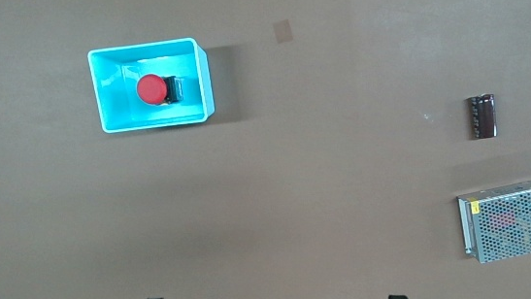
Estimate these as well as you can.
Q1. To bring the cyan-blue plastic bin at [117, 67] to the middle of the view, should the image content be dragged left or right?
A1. Right

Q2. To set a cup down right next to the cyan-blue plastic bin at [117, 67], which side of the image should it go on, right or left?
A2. Left

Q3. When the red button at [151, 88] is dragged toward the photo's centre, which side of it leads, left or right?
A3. Right

